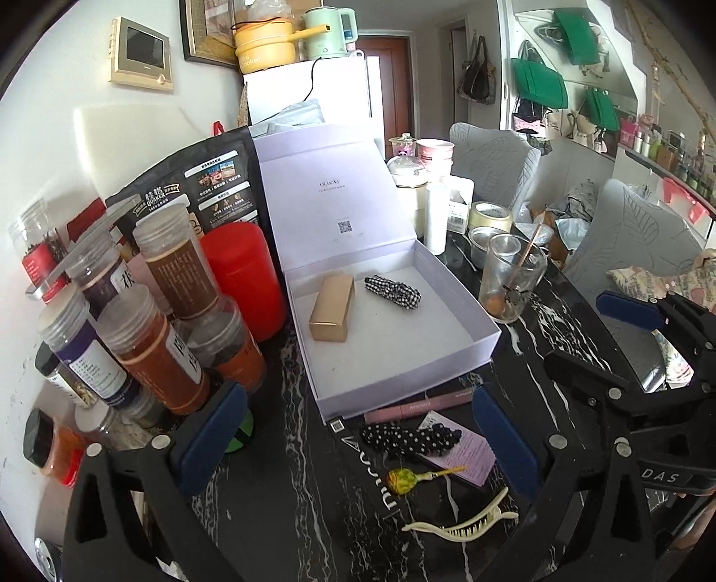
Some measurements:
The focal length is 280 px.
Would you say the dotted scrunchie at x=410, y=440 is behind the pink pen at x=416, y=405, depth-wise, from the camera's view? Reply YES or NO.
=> NO
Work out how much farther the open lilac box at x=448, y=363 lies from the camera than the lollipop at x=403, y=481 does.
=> 7.2 cm
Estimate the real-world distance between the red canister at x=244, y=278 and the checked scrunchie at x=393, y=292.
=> 20.8 cm
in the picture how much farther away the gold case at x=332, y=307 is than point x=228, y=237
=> 5.5 cm
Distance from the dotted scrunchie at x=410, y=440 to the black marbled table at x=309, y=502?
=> 12.1 cm
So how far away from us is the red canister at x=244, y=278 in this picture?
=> 30.4 cm
